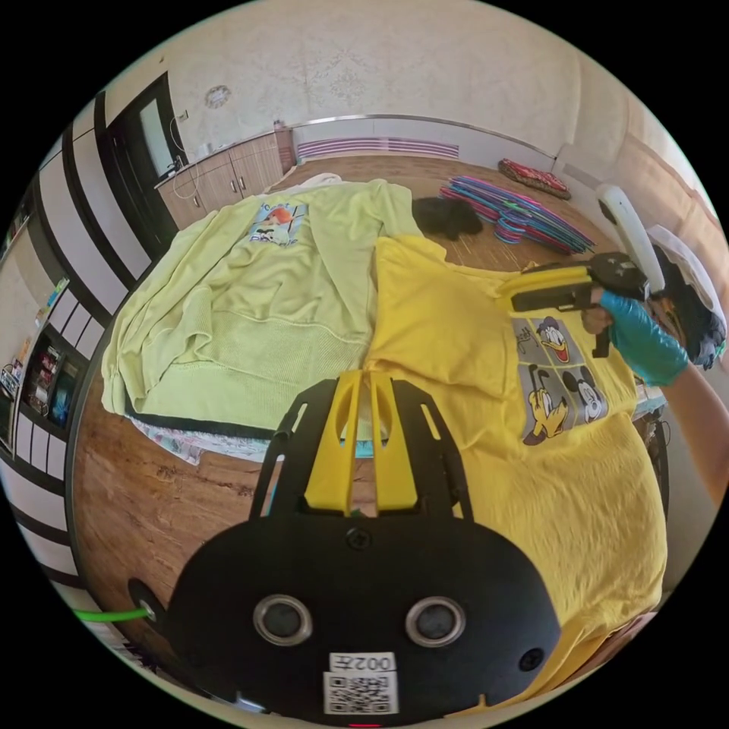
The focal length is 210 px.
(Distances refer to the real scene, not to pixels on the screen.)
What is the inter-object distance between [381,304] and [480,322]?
0.153 m

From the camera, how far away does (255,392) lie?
0.839 feet

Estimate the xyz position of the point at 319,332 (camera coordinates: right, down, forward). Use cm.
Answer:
(-5.8, -4.6, 24.8)

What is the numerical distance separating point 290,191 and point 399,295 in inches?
24.14

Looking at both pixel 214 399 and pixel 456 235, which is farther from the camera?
pixel 456 235

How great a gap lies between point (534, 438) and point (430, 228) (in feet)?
1.675

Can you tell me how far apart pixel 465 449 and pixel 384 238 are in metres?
0.341

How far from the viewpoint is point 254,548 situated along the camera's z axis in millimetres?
40

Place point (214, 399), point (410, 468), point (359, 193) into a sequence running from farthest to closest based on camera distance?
point (359, 193) > point (214, 399) > point (410, 468)

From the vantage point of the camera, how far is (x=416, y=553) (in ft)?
0.138

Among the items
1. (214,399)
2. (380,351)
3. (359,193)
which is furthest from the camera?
(359,193)

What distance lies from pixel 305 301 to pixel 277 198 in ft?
1.667

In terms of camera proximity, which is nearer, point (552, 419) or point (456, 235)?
point (552, 419)

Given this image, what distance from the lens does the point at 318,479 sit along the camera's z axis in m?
0.066

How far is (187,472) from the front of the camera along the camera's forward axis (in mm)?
801

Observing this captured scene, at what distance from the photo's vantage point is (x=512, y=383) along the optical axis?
23.9cm

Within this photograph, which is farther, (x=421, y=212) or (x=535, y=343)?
(x=421, y=212)

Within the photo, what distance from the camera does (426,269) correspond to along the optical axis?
315mm

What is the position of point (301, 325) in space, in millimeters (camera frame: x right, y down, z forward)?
(-82, -57, 255)

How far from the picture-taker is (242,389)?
25.8 cm

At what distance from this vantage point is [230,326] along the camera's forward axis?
0.866ft

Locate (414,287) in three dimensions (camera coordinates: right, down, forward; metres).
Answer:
(0.065, -0.117, 0.283)

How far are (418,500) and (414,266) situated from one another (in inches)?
12.84
